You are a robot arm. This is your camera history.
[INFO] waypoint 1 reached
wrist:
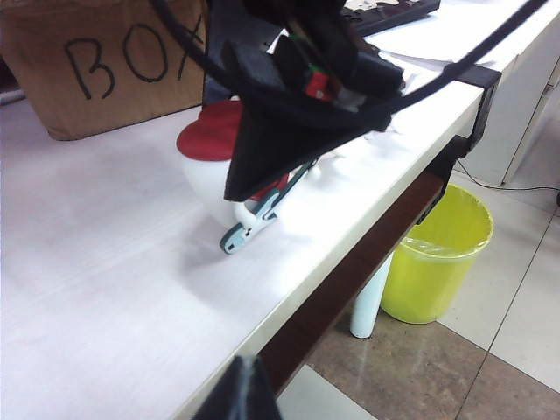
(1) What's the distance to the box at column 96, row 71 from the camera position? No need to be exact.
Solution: The depth is 31 centimeters.
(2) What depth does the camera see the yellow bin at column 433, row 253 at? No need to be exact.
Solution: Roughly 87 centimeters.
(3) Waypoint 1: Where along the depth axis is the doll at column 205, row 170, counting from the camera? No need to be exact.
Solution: 21 centimeters, roughly.
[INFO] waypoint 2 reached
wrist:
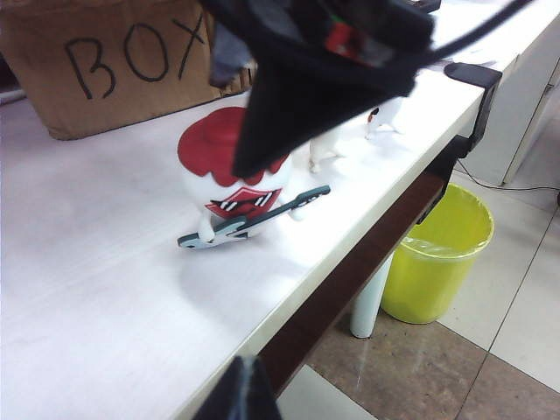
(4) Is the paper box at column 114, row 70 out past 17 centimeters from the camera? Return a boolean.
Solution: True
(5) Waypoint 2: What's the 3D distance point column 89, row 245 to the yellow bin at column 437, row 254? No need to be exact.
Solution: Looks like 74 centimeters.
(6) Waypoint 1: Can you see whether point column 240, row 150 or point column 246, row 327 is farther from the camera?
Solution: Point column 246, row 327 lies farther out.
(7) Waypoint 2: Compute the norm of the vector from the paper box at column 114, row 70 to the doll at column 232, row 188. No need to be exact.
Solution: My estimate is 19 centimeters.
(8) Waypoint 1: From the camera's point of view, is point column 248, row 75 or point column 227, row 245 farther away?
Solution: Point column 227, row 245, I'd say.
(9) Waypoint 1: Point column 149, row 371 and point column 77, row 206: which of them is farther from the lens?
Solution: Point column 77, row 206 is further away.
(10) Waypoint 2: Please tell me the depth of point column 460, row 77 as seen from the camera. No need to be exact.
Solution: Its depth is about 39 centimeters.
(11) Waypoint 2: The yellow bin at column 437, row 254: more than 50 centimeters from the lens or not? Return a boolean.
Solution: True
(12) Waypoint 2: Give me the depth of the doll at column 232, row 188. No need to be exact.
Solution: 20 centimeters.
